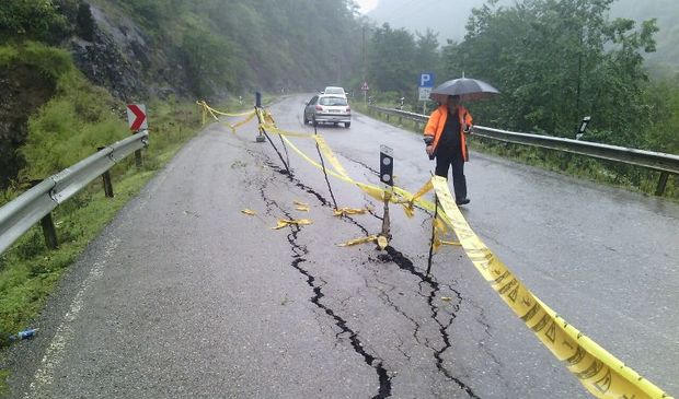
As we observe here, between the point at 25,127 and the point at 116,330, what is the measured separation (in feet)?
41.1

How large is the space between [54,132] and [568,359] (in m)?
14.5

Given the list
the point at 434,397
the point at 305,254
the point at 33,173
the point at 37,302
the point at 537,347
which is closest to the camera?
the point at 434,397

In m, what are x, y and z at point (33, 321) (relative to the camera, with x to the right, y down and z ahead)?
(-2.35, 0.94, 3.96)

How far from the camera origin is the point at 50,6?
60.4ft

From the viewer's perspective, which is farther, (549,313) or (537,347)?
(537,347)

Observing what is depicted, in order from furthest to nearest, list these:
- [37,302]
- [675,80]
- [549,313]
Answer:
[675,80]
[37,302]
[549,313]

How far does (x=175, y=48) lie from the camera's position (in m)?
34.0

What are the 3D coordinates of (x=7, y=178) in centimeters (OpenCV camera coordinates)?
(-825, -52, 1279)

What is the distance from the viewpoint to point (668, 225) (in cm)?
683

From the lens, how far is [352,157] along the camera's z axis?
12.7 metres

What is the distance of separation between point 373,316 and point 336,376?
2.92ft

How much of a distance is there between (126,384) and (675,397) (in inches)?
129

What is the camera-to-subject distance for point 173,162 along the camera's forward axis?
11953 mm

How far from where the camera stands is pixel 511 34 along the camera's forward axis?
35.2 m

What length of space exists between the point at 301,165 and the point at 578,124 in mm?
14427

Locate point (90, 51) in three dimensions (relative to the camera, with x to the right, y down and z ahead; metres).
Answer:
(-10.40, -6.17, 21.50)

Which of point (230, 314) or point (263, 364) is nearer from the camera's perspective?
point (263, 364)

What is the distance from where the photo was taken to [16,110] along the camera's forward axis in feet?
46.9

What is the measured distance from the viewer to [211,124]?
23.0 m

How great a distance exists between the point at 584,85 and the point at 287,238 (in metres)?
18.1

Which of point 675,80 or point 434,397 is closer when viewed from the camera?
point 434,397

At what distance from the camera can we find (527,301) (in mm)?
2715
